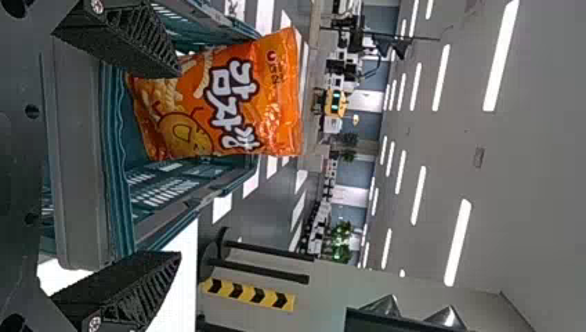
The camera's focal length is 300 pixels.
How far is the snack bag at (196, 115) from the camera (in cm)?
41.0
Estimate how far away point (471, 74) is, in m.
4.310
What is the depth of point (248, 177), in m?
0.438
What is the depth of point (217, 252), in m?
2.761
